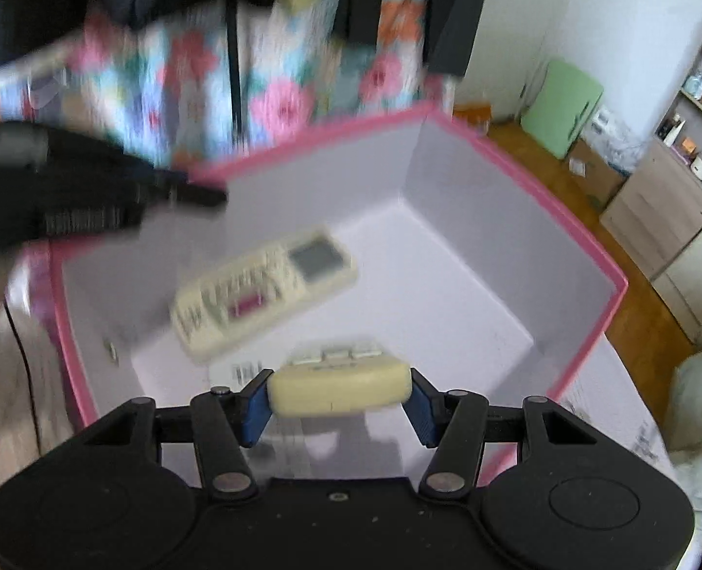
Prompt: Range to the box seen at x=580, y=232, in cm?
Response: 21.4 cm

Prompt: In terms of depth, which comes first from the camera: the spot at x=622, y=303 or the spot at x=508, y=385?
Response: the spot at x=508, y=385

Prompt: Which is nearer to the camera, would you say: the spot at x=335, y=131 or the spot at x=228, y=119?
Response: the spot at x=335, y=131

